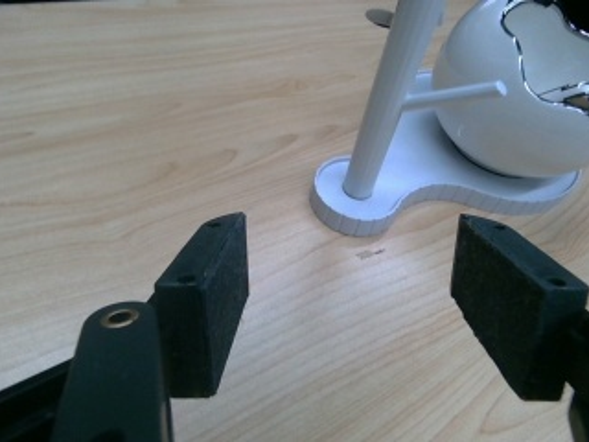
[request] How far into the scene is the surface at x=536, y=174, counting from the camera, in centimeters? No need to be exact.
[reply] 26 centimeters from the camera.
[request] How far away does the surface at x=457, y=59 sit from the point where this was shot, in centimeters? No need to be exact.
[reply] The surface at x=457, y=59 sits about 25 centimeters away.
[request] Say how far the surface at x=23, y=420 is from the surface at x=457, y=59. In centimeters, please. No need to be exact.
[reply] About 27 centimeters.
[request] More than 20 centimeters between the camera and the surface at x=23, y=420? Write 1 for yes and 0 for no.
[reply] 0
